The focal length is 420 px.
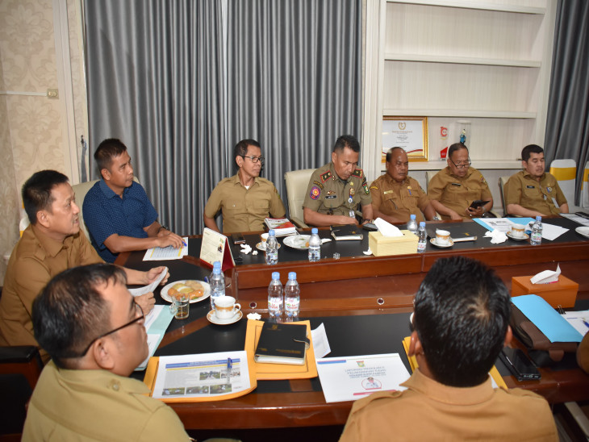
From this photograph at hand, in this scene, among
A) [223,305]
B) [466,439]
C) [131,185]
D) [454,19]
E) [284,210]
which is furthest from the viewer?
[454,19]

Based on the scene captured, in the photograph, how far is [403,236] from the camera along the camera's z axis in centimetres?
218

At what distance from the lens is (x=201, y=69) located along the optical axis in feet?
11.4

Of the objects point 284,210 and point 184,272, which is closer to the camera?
point 184,272

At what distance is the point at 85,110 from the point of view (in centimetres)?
340

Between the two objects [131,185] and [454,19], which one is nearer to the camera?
[131,185]

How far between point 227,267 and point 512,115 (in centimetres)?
360

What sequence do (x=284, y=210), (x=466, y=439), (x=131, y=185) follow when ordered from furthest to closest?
(x=284, y=210)
(x=131, y=185)
(x=466, y=439)

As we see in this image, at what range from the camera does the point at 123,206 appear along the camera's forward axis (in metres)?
2.63

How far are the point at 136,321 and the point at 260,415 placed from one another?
1.42 feet

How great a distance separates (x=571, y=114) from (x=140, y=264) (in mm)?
4481

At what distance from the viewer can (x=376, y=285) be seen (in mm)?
2020

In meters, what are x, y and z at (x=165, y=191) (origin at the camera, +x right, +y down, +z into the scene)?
(-1.13, -0.26, 3.66)

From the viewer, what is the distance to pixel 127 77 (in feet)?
11.1

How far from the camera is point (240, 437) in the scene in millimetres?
1813

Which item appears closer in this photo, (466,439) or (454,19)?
(466,439)

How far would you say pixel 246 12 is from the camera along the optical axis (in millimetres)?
3469

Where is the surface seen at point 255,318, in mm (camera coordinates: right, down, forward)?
(-153, 380, 1631)

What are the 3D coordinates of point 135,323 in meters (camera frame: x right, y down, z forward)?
(-0.40, 0.26, 1.06)

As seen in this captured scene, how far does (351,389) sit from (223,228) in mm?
2491

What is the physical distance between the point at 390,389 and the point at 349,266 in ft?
2.98

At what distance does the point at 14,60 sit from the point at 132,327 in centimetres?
317

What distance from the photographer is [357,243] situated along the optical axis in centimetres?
239
